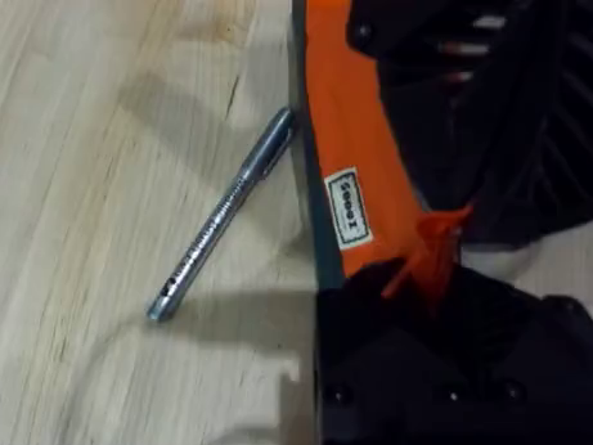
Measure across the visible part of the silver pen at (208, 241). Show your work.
True size ≈ 14.0 cm
Endpoints: (157, 320), (292, 112)
Size in the image = √((292 - 157)² + (320 - 112)²) = 248 px
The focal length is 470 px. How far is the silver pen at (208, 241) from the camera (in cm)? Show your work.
Distance = focal length × true size / size in the image = 470 × 14.0 / 248 = 26.5 cm
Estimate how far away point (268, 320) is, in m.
0.256
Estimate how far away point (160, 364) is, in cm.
25.1
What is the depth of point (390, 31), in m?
0.138
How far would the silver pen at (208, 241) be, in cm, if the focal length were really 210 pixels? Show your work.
Distance = focal length × true size / size in the image = 210 × 14.0 / 248 = 11.9 cm
